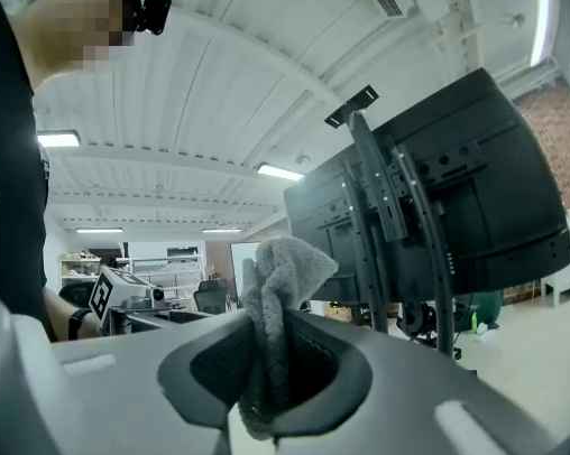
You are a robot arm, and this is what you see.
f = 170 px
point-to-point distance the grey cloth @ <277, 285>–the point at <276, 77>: 1.9 metres
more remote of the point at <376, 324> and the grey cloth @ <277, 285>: the point at <376, 324>
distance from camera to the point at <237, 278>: 2.6 metres
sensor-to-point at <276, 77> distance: 1.3 metres
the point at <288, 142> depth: 2.3 metres
